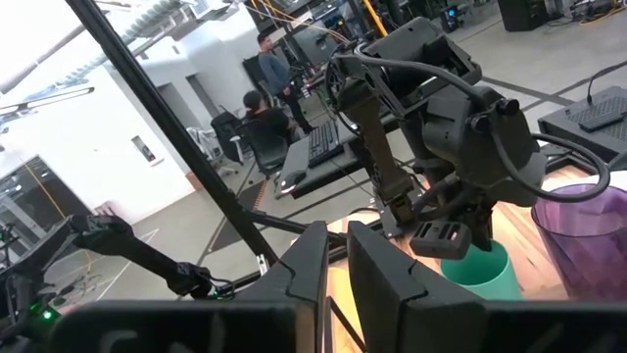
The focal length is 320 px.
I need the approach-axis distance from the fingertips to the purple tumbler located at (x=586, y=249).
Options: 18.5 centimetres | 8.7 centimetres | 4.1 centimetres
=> 18.5 centimetres
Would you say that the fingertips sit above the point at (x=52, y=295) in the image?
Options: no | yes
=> yes
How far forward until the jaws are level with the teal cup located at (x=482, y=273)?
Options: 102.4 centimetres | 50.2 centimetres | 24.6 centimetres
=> 24.6 centimetres
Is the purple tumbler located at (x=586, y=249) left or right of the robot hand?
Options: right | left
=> right
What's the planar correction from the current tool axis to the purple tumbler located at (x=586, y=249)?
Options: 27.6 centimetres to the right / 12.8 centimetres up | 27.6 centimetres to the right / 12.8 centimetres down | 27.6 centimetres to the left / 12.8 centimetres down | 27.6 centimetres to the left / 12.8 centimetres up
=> 27.6 centimetres to the right / 12.8 centimetres down
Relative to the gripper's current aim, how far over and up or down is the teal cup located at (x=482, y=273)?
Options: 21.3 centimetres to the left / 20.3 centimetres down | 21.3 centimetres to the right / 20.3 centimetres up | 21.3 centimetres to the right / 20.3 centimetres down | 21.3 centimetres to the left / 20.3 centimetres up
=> 21.3 centimetres to the right / 20.3 centimetres down
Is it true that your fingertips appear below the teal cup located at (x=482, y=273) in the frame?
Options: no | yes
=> no
